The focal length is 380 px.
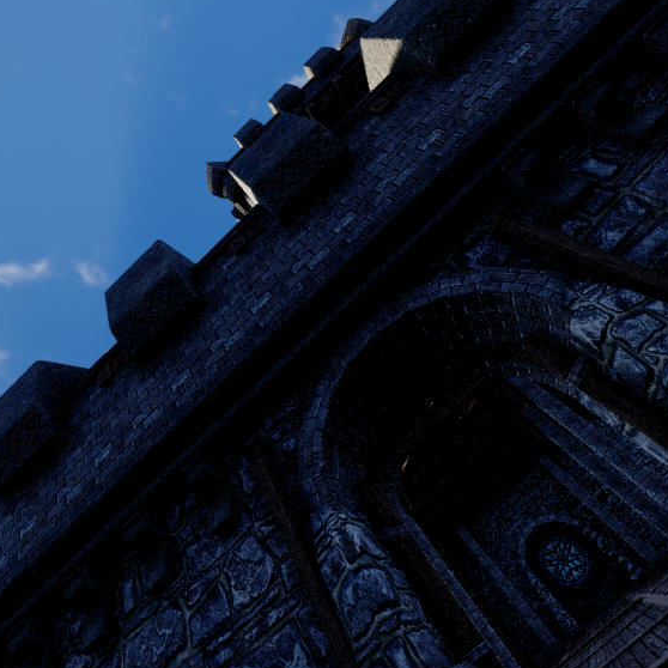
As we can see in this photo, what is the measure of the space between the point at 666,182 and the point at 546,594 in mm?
18344

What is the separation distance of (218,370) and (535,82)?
16.4ft

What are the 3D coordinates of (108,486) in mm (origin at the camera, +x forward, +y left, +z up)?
(4637, 2810, -1899)

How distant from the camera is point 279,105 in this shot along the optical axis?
63.7 feet

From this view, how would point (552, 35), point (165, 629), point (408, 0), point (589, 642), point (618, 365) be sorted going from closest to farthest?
point (618, 365), point (165, 629), point (552, 35), point (408, 0), point (589, 642)

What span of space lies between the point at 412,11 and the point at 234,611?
8.09 m

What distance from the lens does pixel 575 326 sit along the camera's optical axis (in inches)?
140

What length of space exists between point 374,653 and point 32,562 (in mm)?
4536

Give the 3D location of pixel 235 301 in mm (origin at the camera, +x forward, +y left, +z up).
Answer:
(5379, 1398, 453)

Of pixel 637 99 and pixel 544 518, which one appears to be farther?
pixel 544 518

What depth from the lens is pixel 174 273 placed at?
5684mm

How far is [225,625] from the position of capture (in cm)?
358

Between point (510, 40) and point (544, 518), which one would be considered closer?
point (510, 40)

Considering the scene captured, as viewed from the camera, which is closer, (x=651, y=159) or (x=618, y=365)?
(x=618, y=365)

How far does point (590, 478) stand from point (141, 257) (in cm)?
2010

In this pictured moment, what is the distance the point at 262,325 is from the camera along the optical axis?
4812 millimetres

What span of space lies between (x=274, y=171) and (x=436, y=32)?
114 inches

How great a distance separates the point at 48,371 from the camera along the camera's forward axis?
6.55m

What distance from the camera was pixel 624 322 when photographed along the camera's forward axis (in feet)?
10.1

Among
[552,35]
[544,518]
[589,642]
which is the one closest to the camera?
[552,35]

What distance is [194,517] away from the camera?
4.42 metres

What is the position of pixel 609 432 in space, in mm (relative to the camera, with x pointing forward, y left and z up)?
(17918, -12858, -4645)

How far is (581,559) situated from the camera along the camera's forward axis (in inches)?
668
